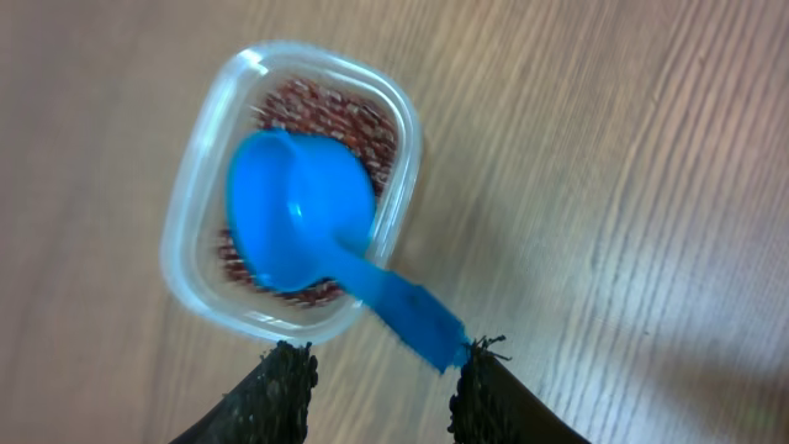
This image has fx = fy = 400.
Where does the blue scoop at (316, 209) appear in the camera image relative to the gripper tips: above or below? The blue scoop at (316, 209) appears above the gripper tips in the camera image.
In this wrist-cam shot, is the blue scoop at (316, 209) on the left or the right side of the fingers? Left for the blue scoop at (316, 209).
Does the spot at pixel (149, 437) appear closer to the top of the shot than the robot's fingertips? No.
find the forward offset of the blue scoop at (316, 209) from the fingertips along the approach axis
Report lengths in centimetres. I'd say 10.8 centimetres.
